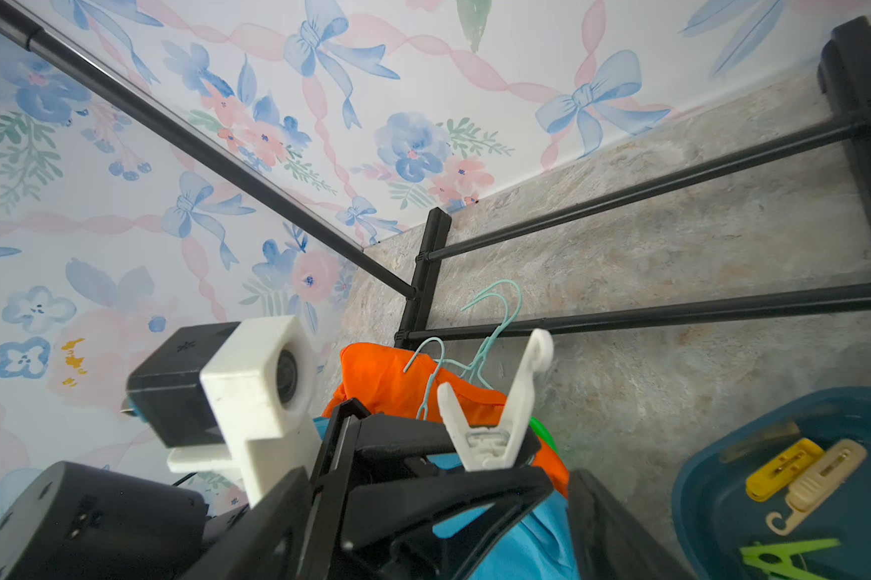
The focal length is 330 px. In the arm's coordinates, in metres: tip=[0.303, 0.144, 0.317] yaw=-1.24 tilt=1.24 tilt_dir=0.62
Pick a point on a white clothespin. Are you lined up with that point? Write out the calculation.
White clothespin: pixel (485, 448)
Spot straight below the gripper: (527, 510)
Offset right in the image ≈ -0.008 m
Offset up in the image ≈ 0.020 m
Image right, in the arm's axes = (cos(yaw), sin(yaw)) = (cos(-1.24), sin(-1.24)) = (0.325, -0.946)
Image up, in the arm's axes = (-sin(yaw), cos(yaw)) = (0.946, 0.325)
Move = offset right × image right + offset up × image up = -0.008 × (0.325, -0.946) + 0.020 × (0.946, 0.325) = (0.016, 0.014) m
Target = tip + move = (0.303, 0.144) + (0.016, 0.014) = (0.319, 0.158) m
Distance to move = √(0.016² + 0.014²) = 0.021 m
Lined up (within 0.02 m)? 0.021 ≥ 0.02, so no
